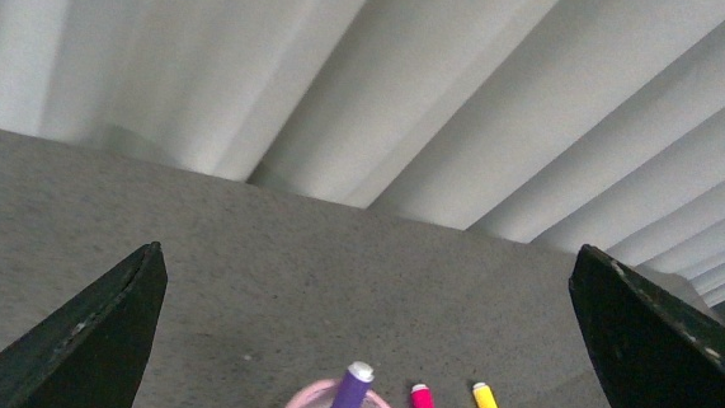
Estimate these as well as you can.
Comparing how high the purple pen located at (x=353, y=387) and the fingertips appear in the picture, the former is lower.
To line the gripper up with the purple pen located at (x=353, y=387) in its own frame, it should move 1.0 centimeters right and 17.3 centimeters down.
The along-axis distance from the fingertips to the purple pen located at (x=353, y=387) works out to 9.6 centimeters.
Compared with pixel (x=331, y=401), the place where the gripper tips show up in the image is higher.
